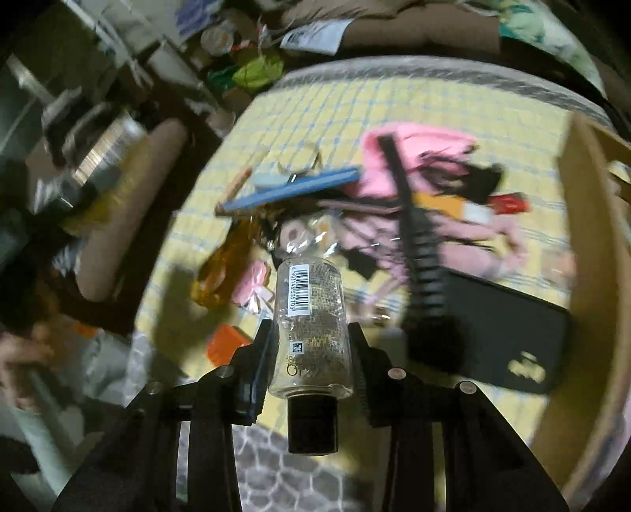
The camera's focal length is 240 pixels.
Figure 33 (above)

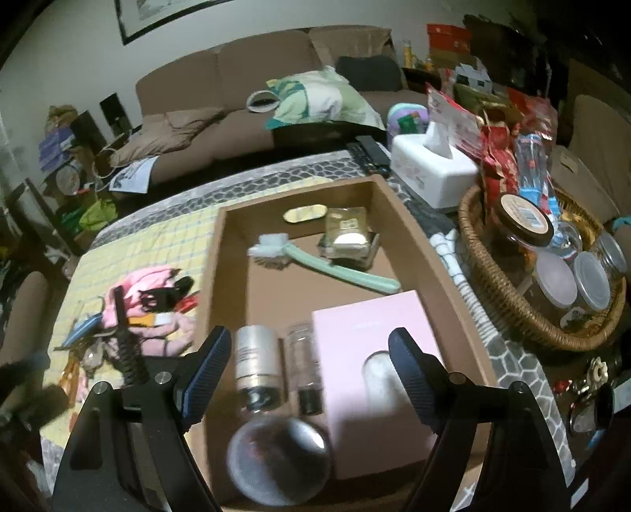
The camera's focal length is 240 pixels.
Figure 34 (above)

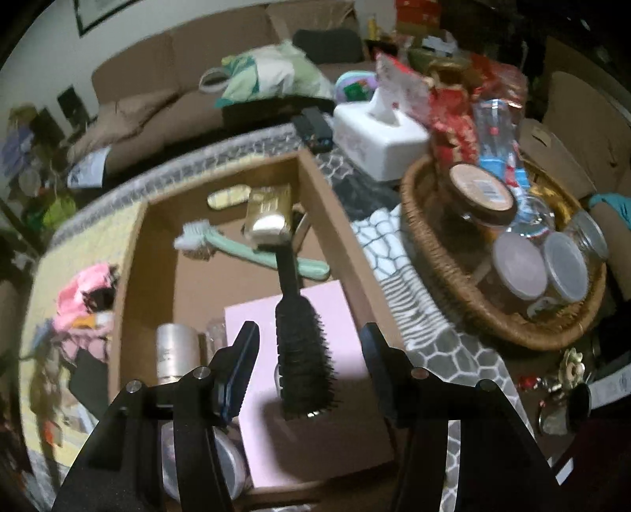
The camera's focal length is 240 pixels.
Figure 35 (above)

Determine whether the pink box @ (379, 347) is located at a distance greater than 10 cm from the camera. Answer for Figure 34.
Yes
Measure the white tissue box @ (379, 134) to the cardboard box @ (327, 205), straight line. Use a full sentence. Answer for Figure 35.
Measured point to point, the white tissue box @ (379, 134) and the cardboard box @ (327, 205) are 18 cm apart.
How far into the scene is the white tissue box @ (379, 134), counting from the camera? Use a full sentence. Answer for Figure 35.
The white tissue box @ (379, 134) is at a depth of 31 cm.
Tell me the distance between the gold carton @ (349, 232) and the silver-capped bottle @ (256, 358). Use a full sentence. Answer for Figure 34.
Between the gold carton @ (349, 232) and the silver-capped bottle @ (256, 358), the distance is 18 cm.
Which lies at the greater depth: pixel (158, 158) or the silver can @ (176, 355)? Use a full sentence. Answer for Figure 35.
In terms of distance to the camera, between pixel (158, 158) and the silver can @ (176, 355) the larger belongs to pixel (158, 158).
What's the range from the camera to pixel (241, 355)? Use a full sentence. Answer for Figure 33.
The camera's distance to pixel (241, 355) comes out to 9 cm.
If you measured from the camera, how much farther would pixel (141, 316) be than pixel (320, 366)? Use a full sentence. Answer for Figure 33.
Depth-wise, pixel (141, 316) exceeds pixel (320, 366) by 23 cm.
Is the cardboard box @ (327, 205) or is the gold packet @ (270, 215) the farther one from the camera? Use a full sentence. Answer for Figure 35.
Comparing how far the cardboard box @ (327, 205) and the gold packet @ (270, 215) are from the camera, the farther is the gold packet.
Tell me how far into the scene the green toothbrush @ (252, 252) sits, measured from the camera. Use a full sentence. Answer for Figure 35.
The green toothbrush @ (252, 252) appears at a camera distance of 29 cm.
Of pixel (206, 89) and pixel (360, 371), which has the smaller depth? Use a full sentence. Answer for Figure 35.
Between pixel (206, 89) and pixel (360, 371), the one that comes first in depth is pixel (360, 371).
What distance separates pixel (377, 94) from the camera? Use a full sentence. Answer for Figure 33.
Pixel (377, 94) sits 31 cm from the camera.
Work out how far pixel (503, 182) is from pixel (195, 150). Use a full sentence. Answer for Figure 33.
A string stretched from pixel (503, 182) to pixel (195, 150) would measure 94 cm.
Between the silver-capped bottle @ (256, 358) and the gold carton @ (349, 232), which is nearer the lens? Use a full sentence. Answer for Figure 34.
Depth-wise, of the gold carton @ (349, 232) and the silver-capped bottle @ (256, 358), the nearer is the silver-capped bottle.
